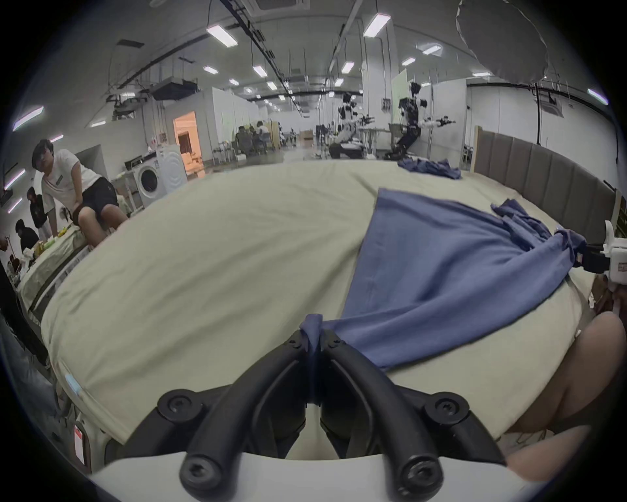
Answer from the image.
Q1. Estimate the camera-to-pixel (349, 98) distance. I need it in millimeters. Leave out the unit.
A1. 3117

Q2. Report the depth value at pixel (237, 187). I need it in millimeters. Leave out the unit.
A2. 573

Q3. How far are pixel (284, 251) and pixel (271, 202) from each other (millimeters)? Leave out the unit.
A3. 211

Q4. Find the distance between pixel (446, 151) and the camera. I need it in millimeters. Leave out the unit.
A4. 2321

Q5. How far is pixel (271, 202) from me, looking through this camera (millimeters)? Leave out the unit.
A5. 411

